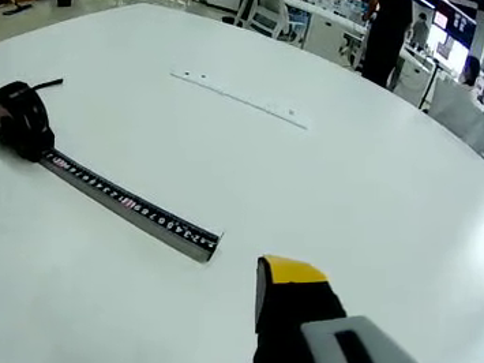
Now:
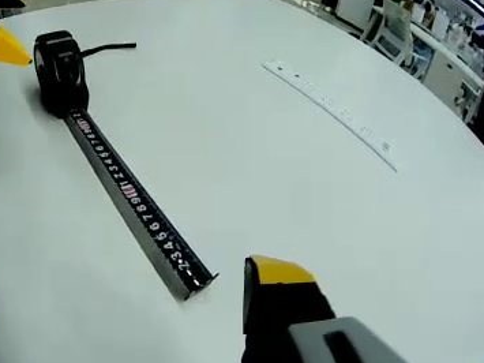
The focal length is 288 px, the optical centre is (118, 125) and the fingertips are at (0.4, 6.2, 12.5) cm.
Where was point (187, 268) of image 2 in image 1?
[199, 238]
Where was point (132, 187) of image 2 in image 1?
[129, 199]
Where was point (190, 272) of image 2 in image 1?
[203, 240]
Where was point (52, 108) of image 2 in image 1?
[26, 155]
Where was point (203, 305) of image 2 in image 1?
[219, 259]
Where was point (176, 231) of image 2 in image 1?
[180, 218]
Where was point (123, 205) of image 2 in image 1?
[129, 214]
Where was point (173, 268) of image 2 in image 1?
[190, 242]
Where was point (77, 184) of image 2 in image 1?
[81, 212]
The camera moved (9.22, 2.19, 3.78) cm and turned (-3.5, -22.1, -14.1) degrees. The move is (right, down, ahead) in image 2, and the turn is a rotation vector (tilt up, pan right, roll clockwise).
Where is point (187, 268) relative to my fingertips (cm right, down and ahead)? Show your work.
Same point in image 1: (199, 238)
Lens distortion: large, but it mostly cancels out here
Without the rotation = (199, 238) rotated by (3.5, 22.1, 14.1) degrees = (299, 271)
Shift in x = 299 - 187 = 112 px
Pixels from centre = 299 - 118 = 181 px
Depth = (focal length * move right - pixels from centre * move ahead) / shift = (288 * 9.22 - 181 * 3.78) / 112 = (2655.36 - 684.18) / 112 = 1971.18 / 112 = 17.6 cm
Right of the camera: about 4.7 cm
Down from the camera: about 9.7 cm
From the fingertips = (right, down, depth) - fingertips = (4.7, 9.7, 17.6) - (0.4, 6.2, 12.5) = (4.3, 3.5, 5.1) cm
Between the fingers? no
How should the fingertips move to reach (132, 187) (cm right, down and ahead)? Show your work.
Same point in image 1: (129, 199)
Lens distortion: small
Without the rotation = (129, 199) rotated by (3.5, 22.1, 14.1) degrees = (227, 201)
Shift in x = 227 - 132 = 95 px
Pixels from centre = 227 - 118 = 109 px
Depth = (focal length * move right - pixels from centre * move ahead) / shift = (288 * 9.22 - 109 * 3.78) / 95 = (2655.36 - 412.02) / 95 = 2243.34 / 95 = 23.6 cm
Right of the camera = (x - centre x) * depth / focal length = (132 - 118) * 23.6 / 288 = 1.1 cm
Down from the camera = (y - centre y) * depth / focal length = (187 - 125) * 23.6 / 288 = 5.1 cm
From the fingertips = (right, down, depth) - fingertips = (1.1, 5.1, 23.6) - (0.4, 6.2, 12.5) = (0.7, -1.1, 11.1) cm
Between the fingers? no
